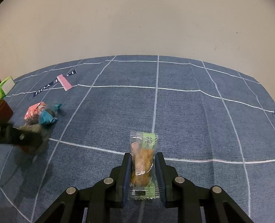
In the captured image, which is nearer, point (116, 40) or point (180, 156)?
point (180, 156)

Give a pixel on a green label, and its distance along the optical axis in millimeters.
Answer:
(148, 141), 126 millimeters

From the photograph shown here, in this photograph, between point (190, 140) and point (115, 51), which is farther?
point (115, 51)

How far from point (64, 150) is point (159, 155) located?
0.118 meters

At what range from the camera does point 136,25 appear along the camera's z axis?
0.286 meters

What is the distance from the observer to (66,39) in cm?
33.0

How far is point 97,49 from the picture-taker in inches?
13.76

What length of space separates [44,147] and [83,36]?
0.347 m

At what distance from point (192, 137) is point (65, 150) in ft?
0.530

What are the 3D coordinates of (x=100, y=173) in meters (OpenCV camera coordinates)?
(-0.039, 0.064, 0.115)

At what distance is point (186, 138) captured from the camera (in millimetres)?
139

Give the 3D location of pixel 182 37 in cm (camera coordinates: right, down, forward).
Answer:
(11.9, -20.6, 28.2)

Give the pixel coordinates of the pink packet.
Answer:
(34,113)

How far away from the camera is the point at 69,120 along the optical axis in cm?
17.4

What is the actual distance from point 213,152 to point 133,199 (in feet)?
0.338

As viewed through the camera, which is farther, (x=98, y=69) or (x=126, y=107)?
(x=98, y=69)

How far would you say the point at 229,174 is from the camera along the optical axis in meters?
0.098

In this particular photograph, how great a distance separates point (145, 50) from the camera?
13.02 inches

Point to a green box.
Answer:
(1, 88)

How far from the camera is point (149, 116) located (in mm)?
167
